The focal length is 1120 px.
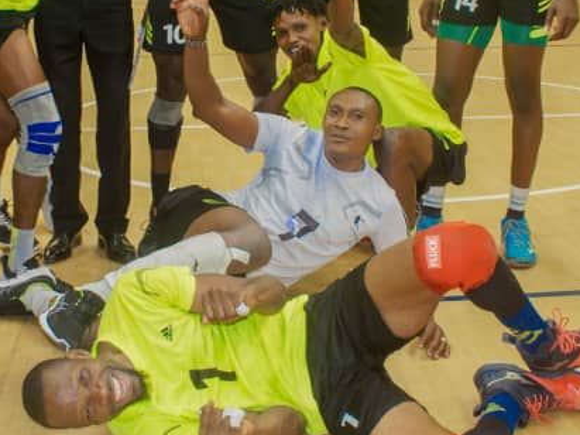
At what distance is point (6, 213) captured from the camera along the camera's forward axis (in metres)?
5.21

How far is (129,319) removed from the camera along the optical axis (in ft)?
10.6

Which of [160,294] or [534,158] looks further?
[534,158]

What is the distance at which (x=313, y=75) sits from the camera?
4.52 m

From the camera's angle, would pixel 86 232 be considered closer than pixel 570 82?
Yes

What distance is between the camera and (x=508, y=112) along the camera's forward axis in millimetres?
7680

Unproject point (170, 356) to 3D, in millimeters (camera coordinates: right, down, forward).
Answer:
(-338, 387, 3166)

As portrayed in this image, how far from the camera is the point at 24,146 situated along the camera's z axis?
4.34 meters

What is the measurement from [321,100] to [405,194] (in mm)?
520

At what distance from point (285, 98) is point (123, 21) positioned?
2.56 feet

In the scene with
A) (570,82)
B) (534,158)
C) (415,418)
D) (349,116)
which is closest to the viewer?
(415,418)

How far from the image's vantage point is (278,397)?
3222 millimetres

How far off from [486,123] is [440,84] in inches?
103

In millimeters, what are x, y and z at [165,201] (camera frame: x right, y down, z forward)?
(-483, -63, 4338)

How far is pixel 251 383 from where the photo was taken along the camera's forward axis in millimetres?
3233

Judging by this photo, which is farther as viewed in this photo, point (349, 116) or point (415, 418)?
point (349, 116)

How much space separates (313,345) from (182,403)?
1.31 feet

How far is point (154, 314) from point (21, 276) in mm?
1269

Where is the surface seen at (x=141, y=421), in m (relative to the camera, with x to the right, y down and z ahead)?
(-0.41, 0.55, 3.09)

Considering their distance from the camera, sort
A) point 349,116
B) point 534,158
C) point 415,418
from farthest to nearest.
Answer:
point 534,158 → point 349,116 → point 415,418

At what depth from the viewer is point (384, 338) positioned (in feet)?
10.0

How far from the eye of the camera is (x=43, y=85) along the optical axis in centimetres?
436

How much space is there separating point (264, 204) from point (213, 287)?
952mm
